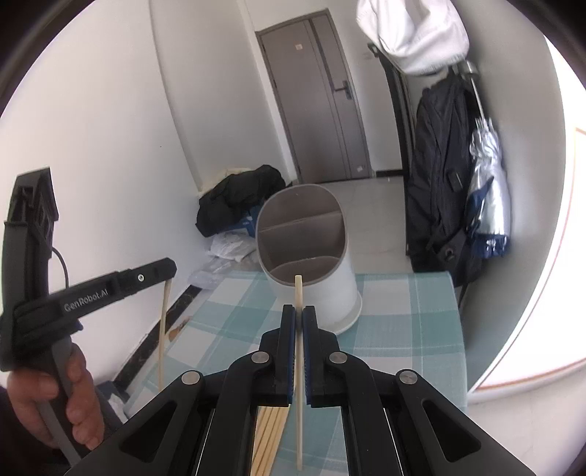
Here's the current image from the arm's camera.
* **the point at <181, 217> depth from viewpoint (cm):** 112.4
* **sensor-to-point at <118, 261> distance (cm):** 77.9
* **camera-nearest of the point at <212, 125> and the umbrella at <487, 190>:** umbrella at <487, 190>
* **measured depth of the point at <173, 122> (cm):** 99.3
* **measured depth of the point at <371, 136> (cm):** 201.3
* **farther of the point at <174, 240> and the point at <480, 170>:** point at <174, 240>
